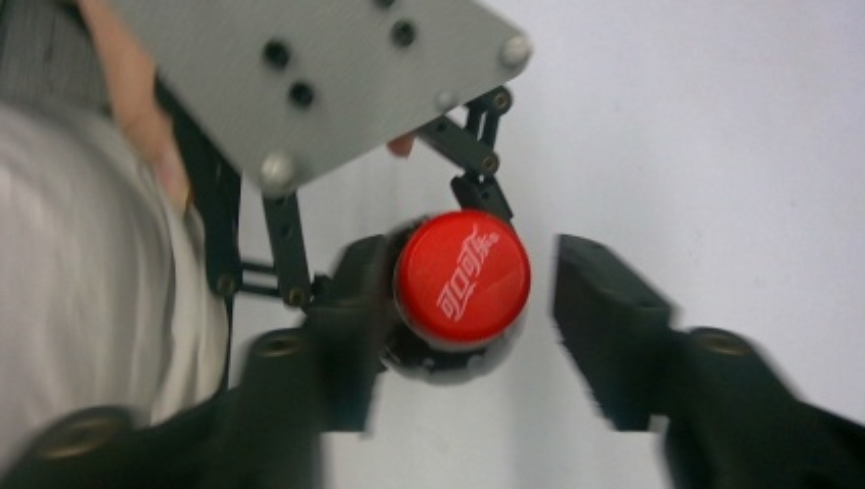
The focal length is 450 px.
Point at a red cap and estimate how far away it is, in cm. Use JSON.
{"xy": [462, 278], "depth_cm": 10.6}
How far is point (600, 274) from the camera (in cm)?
8.2
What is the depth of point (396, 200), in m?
0.302
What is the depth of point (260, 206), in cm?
30.0
